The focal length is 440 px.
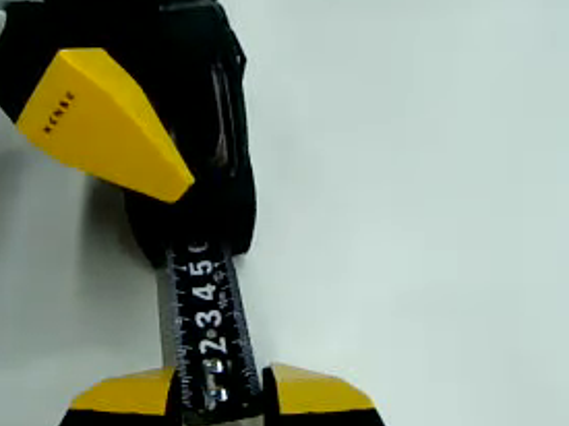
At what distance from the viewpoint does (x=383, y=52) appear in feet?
0.873

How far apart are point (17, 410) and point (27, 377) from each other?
0.044 ft

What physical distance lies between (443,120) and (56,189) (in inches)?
7.90

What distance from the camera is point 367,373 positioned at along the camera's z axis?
14.1cm

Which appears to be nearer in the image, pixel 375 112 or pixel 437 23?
pixel 375 112

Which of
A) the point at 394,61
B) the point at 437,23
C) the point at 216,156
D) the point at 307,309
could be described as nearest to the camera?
the point at 216,156

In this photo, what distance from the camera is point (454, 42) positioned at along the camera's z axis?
0.282m

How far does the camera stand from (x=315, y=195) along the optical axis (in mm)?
190

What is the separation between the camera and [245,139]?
137 mm

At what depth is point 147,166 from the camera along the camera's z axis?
0.115 metres

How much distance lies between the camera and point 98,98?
0.101m

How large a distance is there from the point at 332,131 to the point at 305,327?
0.343ft

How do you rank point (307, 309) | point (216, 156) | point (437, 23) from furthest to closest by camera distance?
point (437, 23), point (307, 309), point (216, 156)

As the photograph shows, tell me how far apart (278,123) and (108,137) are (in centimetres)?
12.2

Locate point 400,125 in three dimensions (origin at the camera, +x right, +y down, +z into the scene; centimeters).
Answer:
(6.1, -4.4, 22.1)

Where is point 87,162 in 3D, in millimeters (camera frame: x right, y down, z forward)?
(-53, -13, 110)

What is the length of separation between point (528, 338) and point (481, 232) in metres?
0.052

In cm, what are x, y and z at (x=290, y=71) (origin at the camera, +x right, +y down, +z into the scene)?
(0.5, -8.3, 24.9)

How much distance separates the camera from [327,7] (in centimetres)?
30.5

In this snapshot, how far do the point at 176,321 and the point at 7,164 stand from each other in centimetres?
13.9

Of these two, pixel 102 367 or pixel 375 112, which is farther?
pixel 375 112

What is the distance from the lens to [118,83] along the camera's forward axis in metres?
0.108

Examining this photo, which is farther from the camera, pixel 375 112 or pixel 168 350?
pixel 375 112
